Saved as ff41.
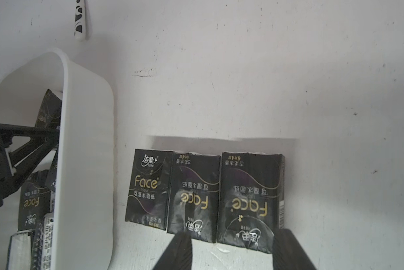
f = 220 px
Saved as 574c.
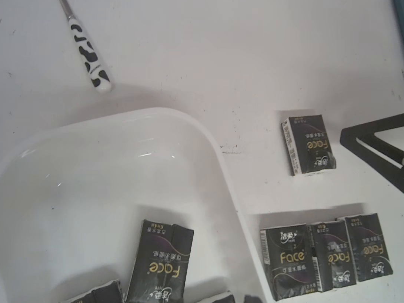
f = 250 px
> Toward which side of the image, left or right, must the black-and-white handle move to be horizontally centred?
right
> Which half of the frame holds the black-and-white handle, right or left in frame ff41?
left
